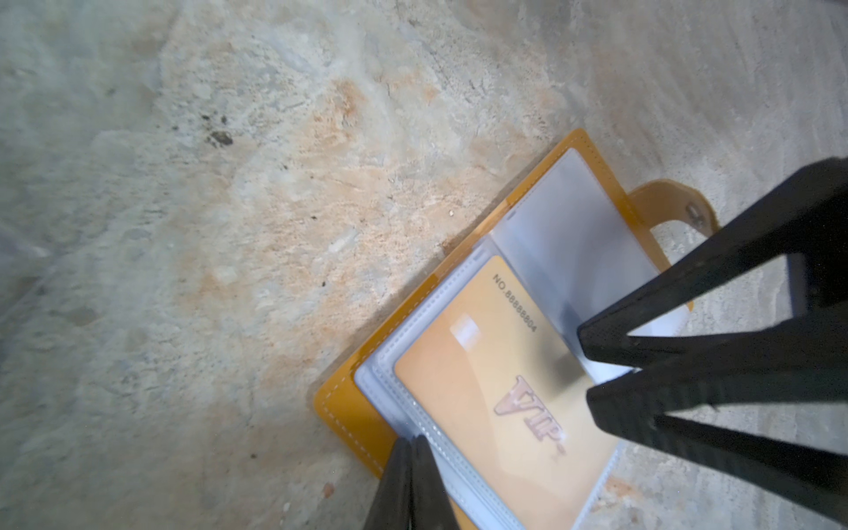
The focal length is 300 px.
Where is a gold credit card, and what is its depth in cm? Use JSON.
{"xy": [490, 370], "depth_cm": 10.4}
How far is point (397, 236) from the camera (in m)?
0.110
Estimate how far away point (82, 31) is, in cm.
8.6
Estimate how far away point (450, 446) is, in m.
0.098
